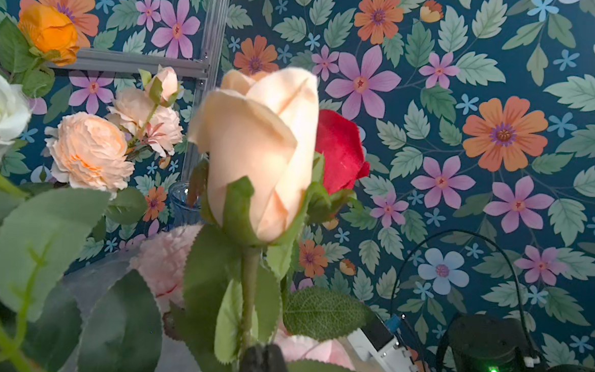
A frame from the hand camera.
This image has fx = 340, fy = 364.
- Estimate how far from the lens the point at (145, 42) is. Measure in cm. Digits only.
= 63.2
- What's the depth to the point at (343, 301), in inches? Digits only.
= 7.7
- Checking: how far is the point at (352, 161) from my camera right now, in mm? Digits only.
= 202
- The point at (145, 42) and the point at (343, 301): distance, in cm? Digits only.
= 63.3
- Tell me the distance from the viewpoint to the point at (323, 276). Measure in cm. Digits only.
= 81.6
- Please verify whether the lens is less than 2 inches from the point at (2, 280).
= No
